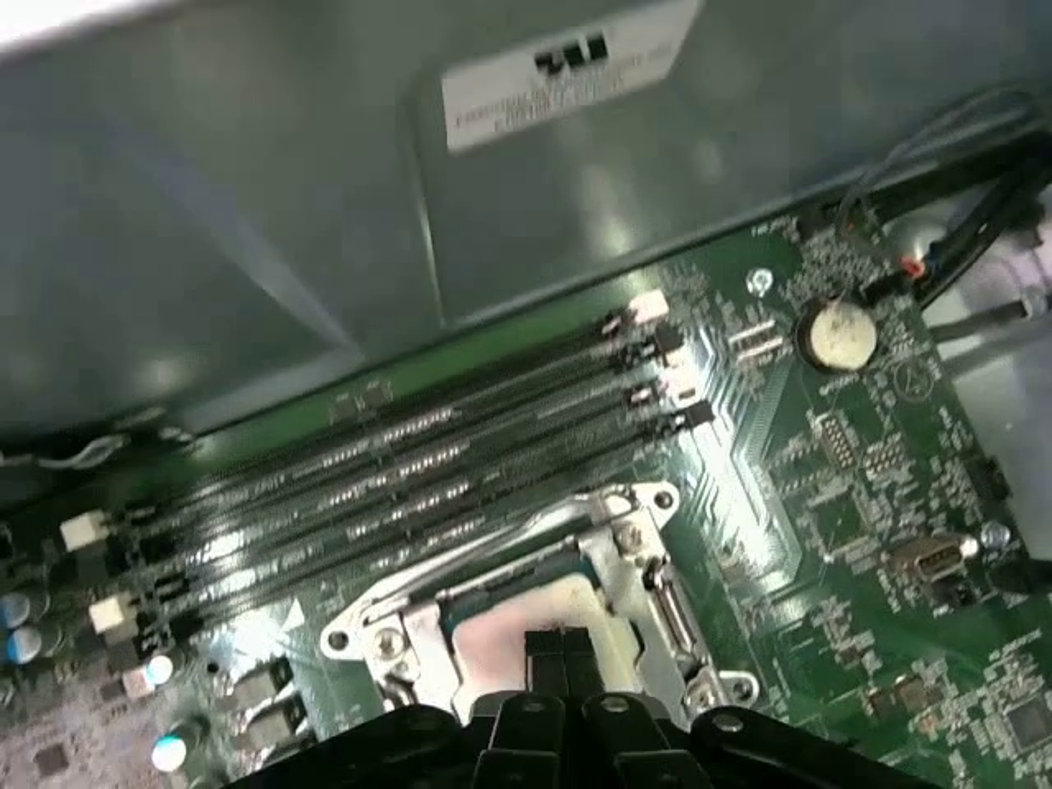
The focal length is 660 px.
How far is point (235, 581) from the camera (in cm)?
16.7
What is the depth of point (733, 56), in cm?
8.6
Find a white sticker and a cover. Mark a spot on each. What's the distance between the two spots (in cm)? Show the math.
White sticker: pixel (567, 76), depth ≈ 7.4 cm
Cover: pixel (648, 567), depth ≈ 17.4 cm
Offset in the image plane ≈ 8.6 cm
Depth offset = 17.4 - 7.4 = 10.0 cm
Distance = √(offset in the image plane² + depth offset²) = √(8.6² + 10.0²) = 13.2 cm
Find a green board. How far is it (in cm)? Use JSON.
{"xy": [855, 493], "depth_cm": 18.6}
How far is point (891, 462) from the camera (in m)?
0.188
